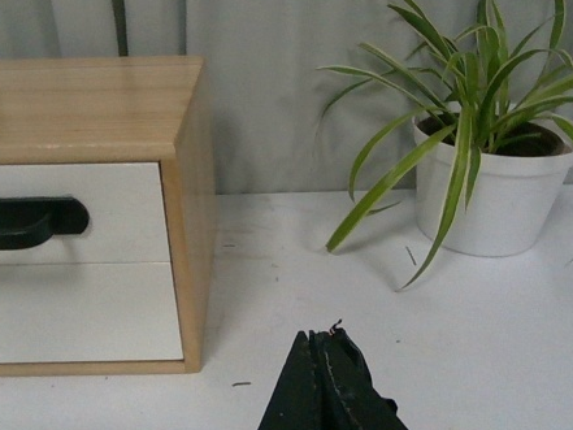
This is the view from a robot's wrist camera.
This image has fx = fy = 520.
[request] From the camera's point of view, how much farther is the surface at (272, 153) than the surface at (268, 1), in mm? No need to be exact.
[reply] 102 mm
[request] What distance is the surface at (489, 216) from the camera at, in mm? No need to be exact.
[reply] 553 mm
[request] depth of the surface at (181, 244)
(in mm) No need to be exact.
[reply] 360 mm
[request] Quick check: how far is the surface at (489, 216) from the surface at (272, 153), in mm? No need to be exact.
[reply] 273 mm
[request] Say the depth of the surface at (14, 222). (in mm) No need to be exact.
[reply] 319 mm
